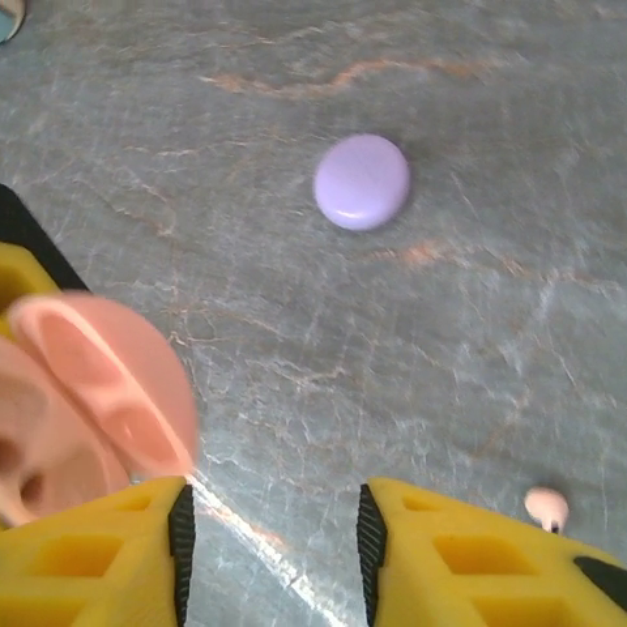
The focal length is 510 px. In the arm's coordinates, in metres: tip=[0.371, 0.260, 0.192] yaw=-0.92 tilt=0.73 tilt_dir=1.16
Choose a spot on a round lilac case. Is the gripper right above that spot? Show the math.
Round lilac case: at (362, 182)
Spot straight below the gripper: (418, 436)
Offset right in the picture: about -0.018 m
Offset up in the picture: about 0.125 m
Picture right, in the arm's axes = (cos(yaw), sin(yaw)) = (cos(-0.92), sin(-0.92)) = (0.606, -0.796)
Picture up, in the arm's axes = (-sin(yaw), cos(yaw)) = (0.796, 0.606)
Move = offset right * picture right + offset up * picture up = -0.018 * (0.606, -0.796) + 0.125 * (0.796, 0.606) = (0.089, 0.090) m
Goal = tip + move = (0.371, 0.260) + (0.089, 0.090) = (0.460, 0.350) m
Distance to move = sqrt(0.089^2 + 0.090^2) = 0.127 m
Lined up (within 0.02 m)? 0.127 >= 0.02, so no
